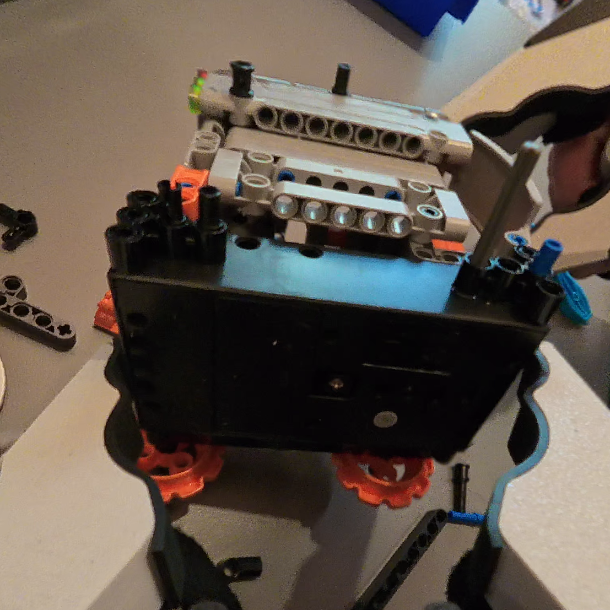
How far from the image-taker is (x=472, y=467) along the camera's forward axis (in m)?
0.221

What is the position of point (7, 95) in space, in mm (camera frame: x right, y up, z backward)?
(-133, 90, -229)

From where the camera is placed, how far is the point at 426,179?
14.1 cm

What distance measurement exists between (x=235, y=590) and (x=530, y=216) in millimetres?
173

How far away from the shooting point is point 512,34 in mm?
522

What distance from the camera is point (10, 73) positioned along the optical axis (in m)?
0.236

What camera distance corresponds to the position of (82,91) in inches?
9.75

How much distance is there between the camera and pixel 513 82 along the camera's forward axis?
0.612 feet

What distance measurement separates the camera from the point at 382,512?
19.0 centimetres

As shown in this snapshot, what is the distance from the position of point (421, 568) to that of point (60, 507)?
170 mm

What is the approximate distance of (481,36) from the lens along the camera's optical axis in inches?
19.12

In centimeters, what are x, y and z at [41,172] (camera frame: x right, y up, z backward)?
(-11.4, 5.3, -21.5)

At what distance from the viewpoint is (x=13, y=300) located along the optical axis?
173 mm

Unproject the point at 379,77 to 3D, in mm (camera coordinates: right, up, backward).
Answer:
(60, 165, -370)
